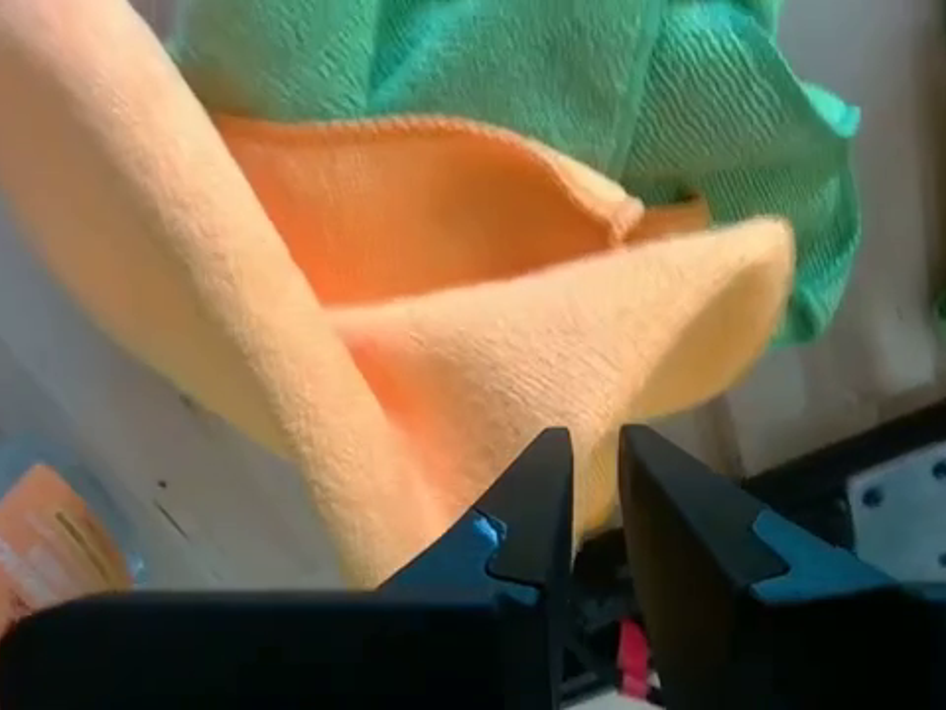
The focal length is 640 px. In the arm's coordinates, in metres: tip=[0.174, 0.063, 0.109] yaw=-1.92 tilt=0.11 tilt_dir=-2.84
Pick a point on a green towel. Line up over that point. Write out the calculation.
Green towel: pixel (651, 85)
Where the gripper would land: (597, 408)
Offset right in the image: about 0.020 m
Offset up in the image: about 0.054 m
Image right, in the arm's axes = (cos(yaw), sin(yaw)) = (cos(-1.92), sin(-1.92)) = (-0.342, -0.940)
Image up, in the arm's axes = (-sin(yaw), cos(yaw)) = (0.940, -0.342)
Move = offset right * image right + offset up * image up = 0.020 * (-0.342, -0.940) + 0.054 * (0.940, -0.342) = (0.044, -0.037) m
Target = tip + move = (0.174, 0.063) + (0.044, -0.037) = (0.218, 0.026) m
Distance to move = sqrt(0.044^2 + (-0.037)^2) = 0.057 m
Lined up before moving (within 0.02 m)? 0.057 >= 0.02, so no
